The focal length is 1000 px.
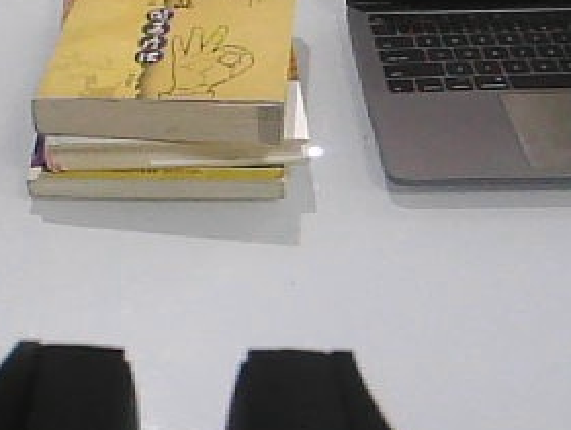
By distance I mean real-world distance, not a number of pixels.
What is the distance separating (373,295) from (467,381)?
0.070 meters

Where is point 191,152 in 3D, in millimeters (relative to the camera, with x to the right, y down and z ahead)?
(-55, -36, 583)

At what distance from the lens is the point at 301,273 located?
553 mm

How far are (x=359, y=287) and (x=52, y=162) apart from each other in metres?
0.193

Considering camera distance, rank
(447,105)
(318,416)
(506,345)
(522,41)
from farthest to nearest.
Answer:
(522,41), (447,105), (506,345), (318,416)

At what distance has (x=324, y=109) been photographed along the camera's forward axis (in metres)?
0.673

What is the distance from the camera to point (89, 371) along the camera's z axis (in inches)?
4.28

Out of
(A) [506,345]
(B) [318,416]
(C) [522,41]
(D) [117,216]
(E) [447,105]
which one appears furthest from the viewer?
(C) [522,41]

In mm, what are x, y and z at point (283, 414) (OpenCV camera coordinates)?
(0, 20, 101)

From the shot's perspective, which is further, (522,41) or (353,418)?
(522,41)

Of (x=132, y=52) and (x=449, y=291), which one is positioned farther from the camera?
(x=132, y=52)

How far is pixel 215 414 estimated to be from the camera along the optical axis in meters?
0.477

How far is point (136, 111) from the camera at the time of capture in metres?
0.565

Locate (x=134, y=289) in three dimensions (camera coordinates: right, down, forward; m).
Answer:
(-0.082, 0.040, 0.538)

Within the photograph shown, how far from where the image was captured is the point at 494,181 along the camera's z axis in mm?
611

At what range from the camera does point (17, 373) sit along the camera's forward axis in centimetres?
10.7

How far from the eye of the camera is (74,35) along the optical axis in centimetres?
61.5

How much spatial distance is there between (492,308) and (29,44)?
389 millimetres

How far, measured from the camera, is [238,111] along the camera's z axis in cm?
56.1

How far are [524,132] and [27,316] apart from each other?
32.7 centimetres

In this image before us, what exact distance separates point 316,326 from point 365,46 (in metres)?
0.265

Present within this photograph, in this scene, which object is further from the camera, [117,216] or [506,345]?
[117,216]

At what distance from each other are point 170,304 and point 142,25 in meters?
0.192
